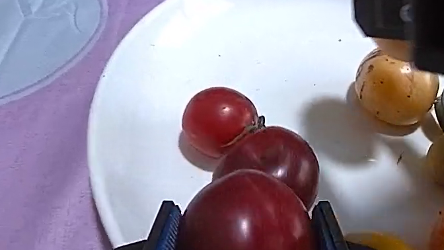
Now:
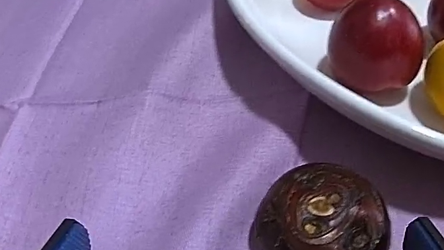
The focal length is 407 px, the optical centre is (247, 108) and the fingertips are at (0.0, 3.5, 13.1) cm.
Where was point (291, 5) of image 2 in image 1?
[175, 149]
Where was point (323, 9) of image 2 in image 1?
[209, 158]
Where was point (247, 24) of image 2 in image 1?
[100, 209]
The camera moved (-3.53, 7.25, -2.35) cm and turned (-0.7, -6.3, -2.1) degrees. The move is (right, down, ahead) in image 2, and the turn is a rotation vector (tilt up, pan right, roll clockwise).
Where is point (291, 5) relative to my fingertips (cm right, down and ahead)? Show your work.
Same point in image 1: (175, 149)
Lens distortion: small
Without the rotation = (175, 149) rotated by (0.7, 6.3, 2.1) degrees = (219, 142)
Parallax in y = 142 − 5 = 137 px
Pixels from centre = 142 − 108 = 34 px
Depth = (focal length × move down − pixels from centre × move ahead) ÷ parallax = (407 × 7.25 − 34 × (-2.35)) ÷ 137 = (2950.75 − (-79.9)) ÷ 137 = 3030.65 ÷ 137 = 22.1 cm
Right of the camera ≈ 2.4 cm
Down from the camera ≈ -5.8 cm
Offset = (right, down, depth) − fingertips = (2.4, -5.8, 22.1) − (0.0, 3.5, 13.1) = (2.4, -9.3, 9.0) cm
Between the fingers? no
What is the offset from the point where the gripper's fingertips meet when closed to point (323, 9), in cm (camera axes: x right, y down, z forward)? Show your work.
Same point in image 1: (209, 158)
Lens distortion: small
Without the rotation = (209, 158) rotated by (0.7, 6.3, 2.1) degrees = (252, 152)
Parallax in y = 152 − 9 = 143 px
Pixels from centre = 152 − 108 = 44 px
Depth = (focal length × move down − pixels from centre × move ahead) ÷ parallax = (407 × 7.25 − 44 × (-2.35)) ÷ 143 = (2950.75 − (-103.4)) ÷ 143 = 3054.15 ÷ 143 = 21.4 cm
Right of the camera ≈ 4.1 cm
Down from the camera ≈ -5.4 cm
Offset = (right, down, depth) − fingertips = (4.1, -5.4, 21.4) − (0.0, 3.5, 13.1) = (4.1, -8.9, 8.3) cm
Between the fingers? no
